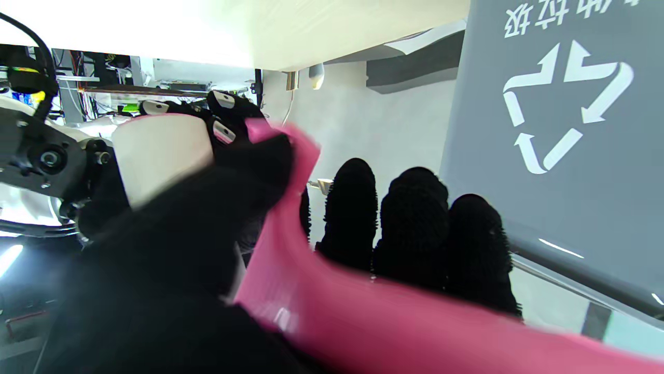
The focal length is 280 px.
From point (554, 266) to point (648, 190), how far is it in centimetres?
6.6

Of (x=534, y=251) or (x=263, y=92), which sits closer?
(x=534, y=251)

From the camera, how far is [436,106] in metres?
0.579

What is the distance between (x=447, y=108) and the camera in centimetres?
54.8

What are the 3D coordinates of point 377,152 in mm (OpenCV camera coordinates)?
(141, -110, 748)

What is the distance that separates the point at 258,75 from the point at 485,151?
3.062 ft

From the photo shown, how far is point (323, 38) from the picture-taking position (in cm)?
52.0

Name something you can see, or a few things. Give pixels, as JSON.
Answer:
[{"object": "white roll", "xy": [161, 156]}]

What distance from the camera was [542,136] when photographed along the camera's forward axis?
0.192 metres

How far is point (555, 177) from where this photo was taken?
18.6 cm

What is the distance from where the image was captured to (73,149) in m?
0.178

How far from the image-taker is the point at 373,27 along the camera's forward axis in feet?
1.500

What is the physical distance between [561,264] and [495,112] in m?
0.120

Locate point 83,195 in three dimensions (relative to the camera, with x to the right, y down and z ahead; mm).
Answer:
(-168, 1, 196)

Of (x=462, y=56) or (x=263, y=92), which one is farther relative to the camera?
(x=263, y=92)

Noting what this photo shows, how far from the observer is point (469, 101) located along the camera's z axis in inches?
9.87

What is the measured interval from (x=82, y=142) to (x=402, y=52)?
653 mm

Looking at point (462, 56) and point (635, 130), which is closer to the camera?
point (635, 130)
